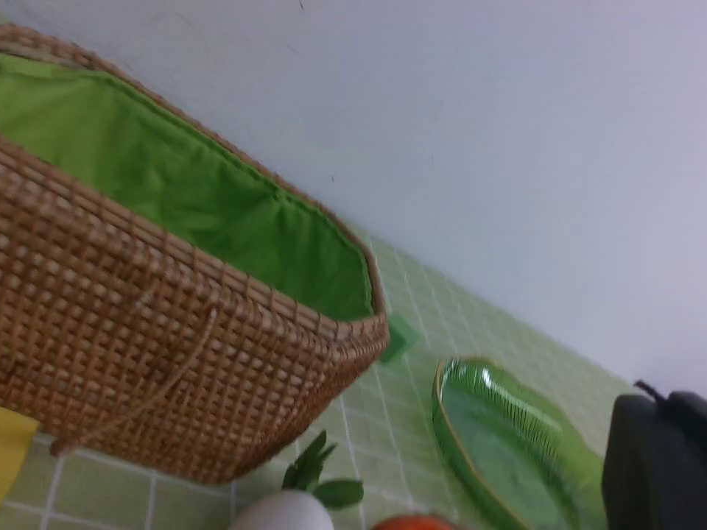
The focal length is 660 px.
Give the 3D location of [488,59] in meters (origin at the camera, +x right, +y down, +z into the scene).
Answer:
(0.147, -0.224, 0.721)

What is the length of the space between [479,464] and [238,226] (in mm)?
305

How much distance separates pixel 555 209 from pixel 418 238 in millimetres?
179

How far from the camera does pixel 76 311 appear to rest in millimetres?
301

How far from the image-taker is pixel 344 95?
73.3cm

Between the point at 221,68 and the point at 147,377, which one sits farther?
the point at 221,68

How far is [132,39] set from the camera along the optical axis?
687 millimetres

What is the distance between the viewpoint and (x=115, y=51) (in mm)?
691

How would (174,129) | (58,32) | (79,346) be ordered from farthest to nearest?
(58,32) > (174,129) > (79,346)

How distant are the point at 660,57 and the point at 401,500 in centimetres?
56.9

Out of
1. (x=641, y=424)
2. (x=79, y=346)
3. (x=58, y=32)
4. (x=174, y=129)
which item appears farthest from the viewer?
(x=58, y=32)

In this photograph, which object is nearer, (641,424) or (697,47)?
(641,424)

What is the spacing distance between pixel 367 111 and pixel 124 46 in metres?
0.25

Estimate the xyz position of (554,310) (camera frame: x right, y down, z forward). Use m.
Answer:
(0.288, 0.065, 0.935)

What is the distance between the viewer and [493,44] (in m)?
0.71

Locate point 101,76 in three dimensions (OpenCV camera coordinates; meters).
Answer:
(-0.141, -0.106, 0.387)

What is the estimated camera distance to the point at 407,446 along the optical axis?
0.54m

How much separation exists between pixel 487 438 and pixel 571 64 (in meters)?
0.42

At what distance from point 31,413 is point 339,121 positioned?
50.2 cm

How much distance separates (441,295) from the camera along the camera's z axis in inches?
32.58

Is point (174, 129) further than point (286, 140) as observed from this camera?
No

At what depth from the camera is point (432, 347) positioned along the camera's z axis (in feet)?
2.30

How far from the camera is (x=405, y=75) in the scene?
0.73 meters
